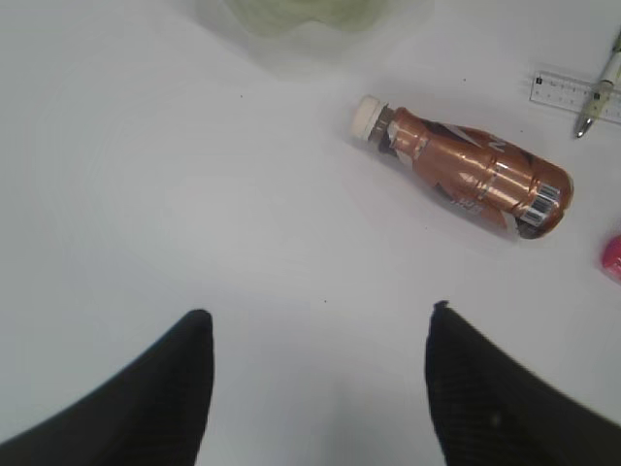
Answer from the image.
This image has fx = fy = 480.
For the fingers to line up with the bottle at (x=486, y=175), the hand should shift 12.0 cm right.
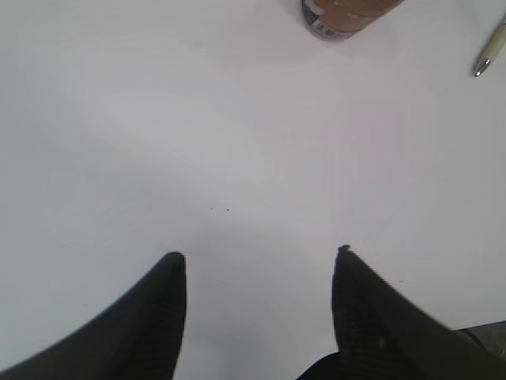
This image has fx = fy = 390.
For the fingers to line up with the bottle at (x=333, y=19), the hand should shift 5.2 cm right.
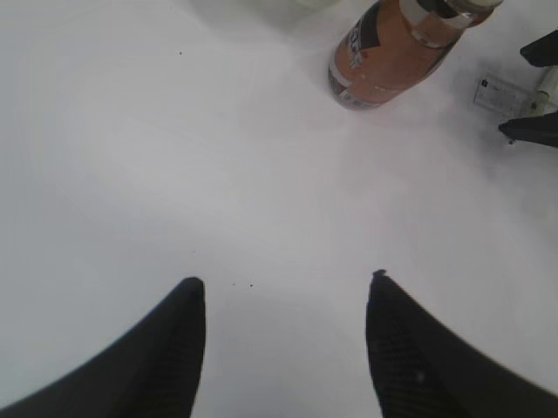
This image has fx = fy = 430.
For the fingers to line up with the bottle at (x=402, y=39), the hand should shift 6.4 cm right.
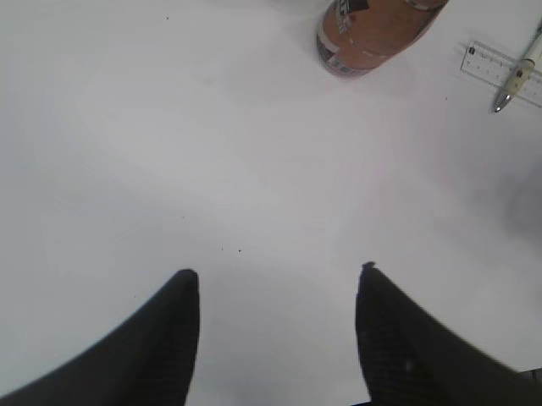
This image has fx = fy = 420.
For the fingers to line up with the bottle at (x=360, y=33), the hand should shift 5.3 cm right.
